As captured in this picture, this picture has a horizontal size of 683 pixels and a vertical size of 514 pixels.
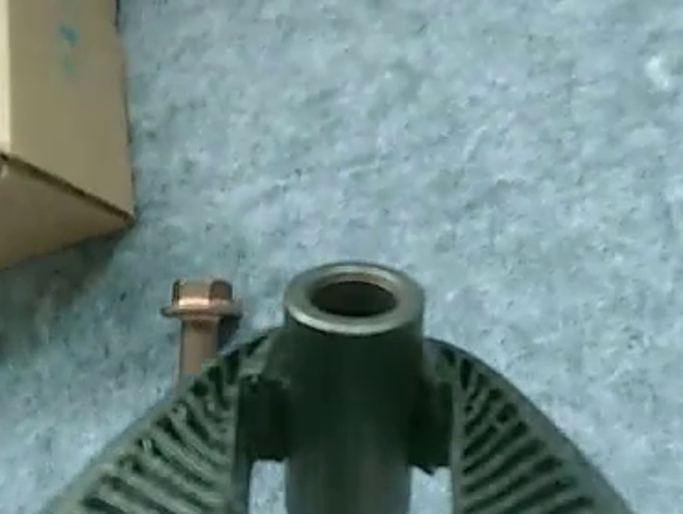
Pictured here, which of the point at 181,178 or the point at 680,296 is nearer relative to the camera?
the point at 680,296

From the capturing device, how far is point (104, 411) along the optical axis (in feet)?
0.77

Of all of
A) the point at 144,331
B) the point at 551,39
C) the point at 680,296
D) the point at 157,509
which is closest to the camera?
the point at 157,509

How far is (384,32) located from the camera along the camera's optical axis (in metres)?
0.23

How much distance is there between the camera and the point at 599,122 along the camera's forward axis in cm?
20.1

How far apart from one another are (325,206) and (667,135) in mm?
89

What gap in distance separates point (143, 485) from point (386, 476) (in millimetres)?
36

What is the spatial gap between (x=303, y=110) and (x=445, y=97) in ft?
0.14

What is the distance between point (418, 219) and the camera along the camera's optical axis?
0.21 meters

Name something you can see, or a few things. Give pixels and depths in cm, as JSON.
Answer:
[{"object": "black sleeve", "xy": [347, 465], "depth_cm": 11.3}, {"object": "bolt", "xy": [198, 326], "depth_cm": 21.7}, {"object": "box wall", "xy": [65, 48], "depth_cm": 23.0}]

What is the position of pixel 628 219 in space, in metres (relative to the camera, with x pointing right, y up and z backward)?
(0.068, 0.009, -0.194)

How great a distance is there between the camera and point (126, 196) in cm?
24.1

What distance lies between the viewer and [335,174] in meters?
0.23

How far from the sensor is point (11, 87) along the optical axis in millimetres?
203

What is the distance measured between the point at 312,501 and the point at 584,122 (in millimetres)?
126

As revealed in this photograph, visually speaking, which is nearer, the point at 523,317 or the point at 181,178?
the point at 523,317

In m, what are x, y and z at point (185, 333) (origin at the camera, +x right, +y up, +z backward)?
(-0.040, -0.019, -0.218)

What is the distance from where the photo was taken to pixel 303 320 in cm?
10.7
